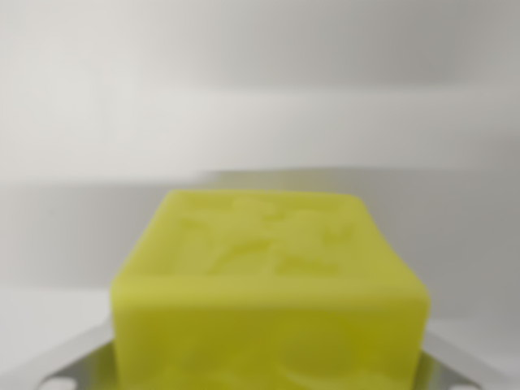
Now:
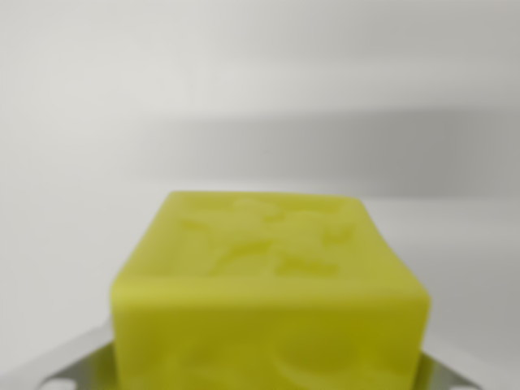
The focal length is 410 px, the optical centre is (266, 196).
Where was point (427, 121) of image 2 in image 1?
out of view
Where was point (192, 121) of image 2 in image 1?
[114, 169]
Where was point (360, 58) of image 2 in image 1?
[462, 40]
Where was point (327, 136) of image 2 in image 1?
[385, 199]
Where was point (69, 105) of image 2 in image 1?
out of view
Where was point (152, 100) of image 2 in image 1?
[30, 128]
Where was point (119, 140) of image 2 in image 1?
out of view
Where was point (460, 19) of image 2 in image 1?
out of view
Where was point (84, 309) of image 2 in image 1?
out of view
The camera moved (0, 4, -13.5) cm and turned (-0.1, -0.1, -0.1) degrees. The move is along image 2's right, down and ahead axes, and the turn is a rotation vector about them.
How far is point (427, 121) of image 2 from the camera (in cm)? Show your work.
Same point in image 1: out of view, so can't triangulate
Depth by eye ≈ 26.7 cm
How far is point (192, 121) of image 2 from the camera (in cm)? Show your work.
Same point in image 1: (114, 169)
Lens distortion: small
With the camera's turn undone = (114, 169) rotated by (0.1, 0.1, 0.1) degrees = (115, 168)
Parallax in x = 115 − 192 = -77 px
Pixels from centre = 115 − 266 = -151 px
Depth = (focal length × move right − pixels from centre × move ahead) ÷ parallax = (410 × 0 − (-151) × (-13.5)) ÷ (-77) = (0 − 2038.5) ÷ (-77) = -2038.5 ÷ (-77) = 26.5 cm
